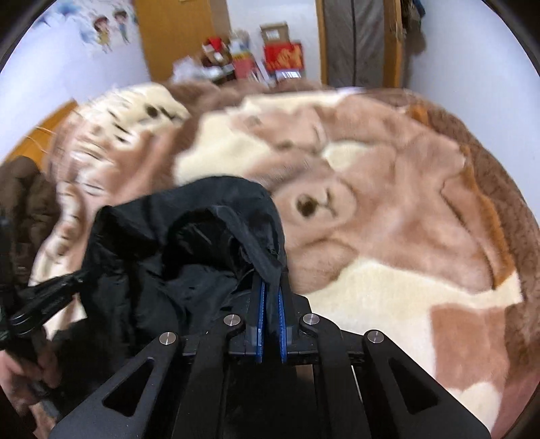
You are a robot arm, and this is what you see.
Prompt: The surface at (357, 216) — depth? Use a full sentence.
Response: The depth at the surface at (357, 216) is 10.8 in.

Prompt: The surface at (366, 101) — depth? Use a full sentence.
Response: The depth at the surface at (366, 101) is 15.8 in.

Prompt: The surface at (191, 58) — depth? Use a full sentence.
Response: The depth at the surface at (191, 58) is 46.3 in.

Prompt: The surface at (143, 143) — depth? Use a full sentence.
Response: The depth at the surface at (143, 143) is 14.6 in.

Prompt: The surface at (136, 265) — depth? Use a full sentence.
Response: The depth at the surface at (136, 265) is 8.1 in.

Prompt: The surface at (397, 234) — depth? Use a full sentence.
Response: The depth at the surface at (397, 234) is 9.8 in.

